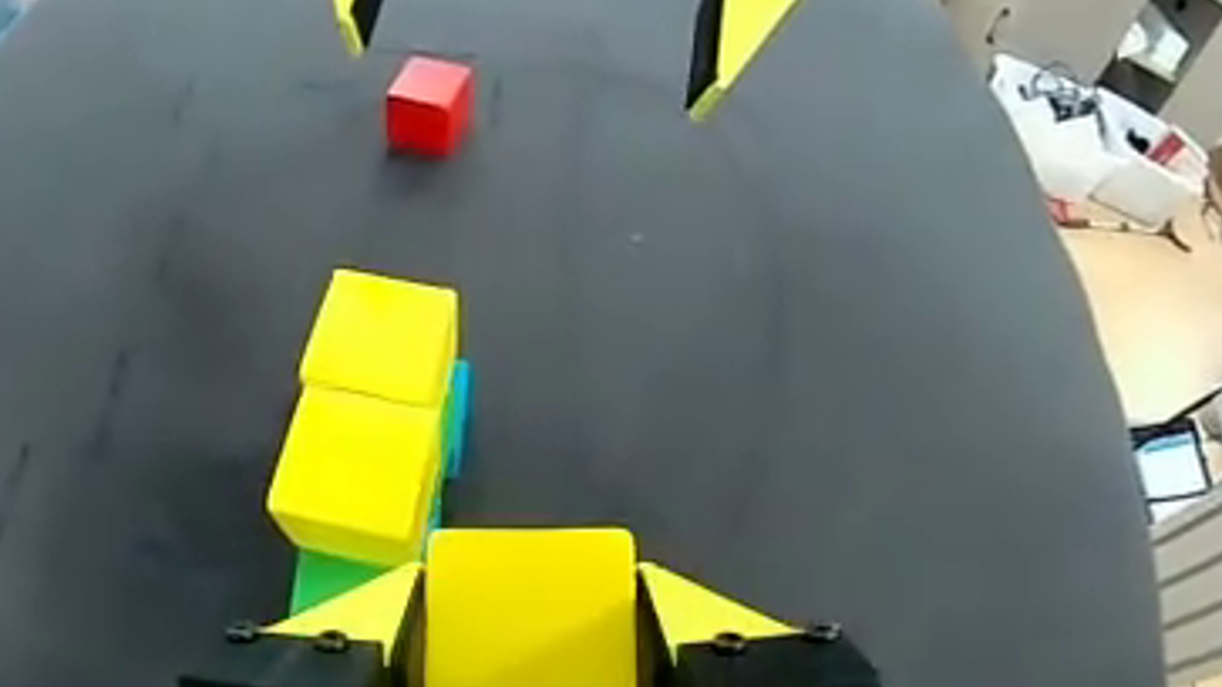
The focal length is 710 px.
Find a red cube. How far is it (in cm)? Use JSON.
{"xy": [432, 95], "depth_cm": 29.5}
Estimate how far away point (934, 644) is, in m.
0.21
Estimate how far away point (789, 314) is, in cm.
28.6
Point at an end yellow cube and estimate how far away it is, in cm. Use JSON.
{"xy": [385, 331], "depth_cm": 16.2}
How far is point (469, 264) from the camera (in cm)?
28.5
